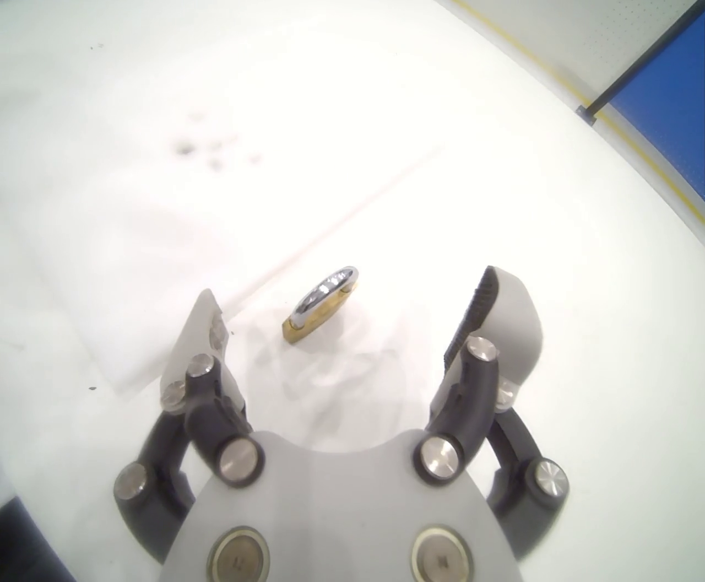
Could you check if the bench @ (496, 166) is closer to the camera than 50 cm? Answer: Yes
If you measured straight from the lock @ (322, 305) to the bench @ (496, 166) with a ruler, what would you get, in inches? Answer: Roughly 8.9 in
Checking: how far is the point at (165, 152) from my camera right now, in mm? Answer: Roughly 179 mm
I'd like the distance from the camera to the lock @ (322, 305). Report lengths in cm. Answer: Roughly 13.4 cm
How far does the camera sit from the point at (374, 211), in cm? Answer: Roughly 19.7 cm
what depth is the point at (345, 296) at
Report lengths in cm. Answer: Roughly 14.9 cm
